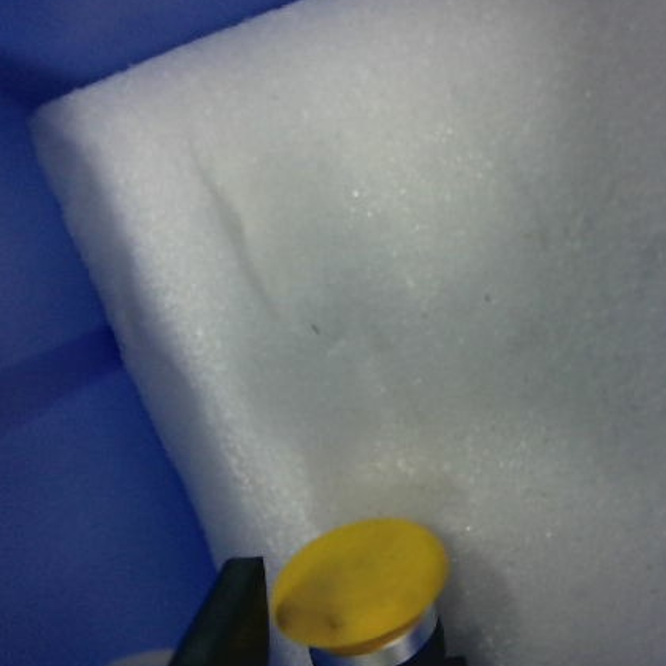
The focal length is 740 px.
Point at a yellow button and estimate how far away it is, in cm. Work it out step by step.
Pixel: (357, 587)
Endpoints: (283, 632), (438, 539)
Size in pixels = √((438 − 283)² + (632 − 539)²) = 181 px
Physical size ≈ 4.1 cm
Depth = focal length × physical size / size in pixels = 740 × 4.1 / 181 = 16.8 cm
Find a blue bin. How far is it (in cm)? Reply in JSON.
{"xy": [61, 562], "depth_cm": 14.5}
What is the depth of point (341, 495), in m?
0.178
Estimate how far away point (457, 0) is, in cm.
15.4
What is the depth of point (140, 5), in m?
0.149
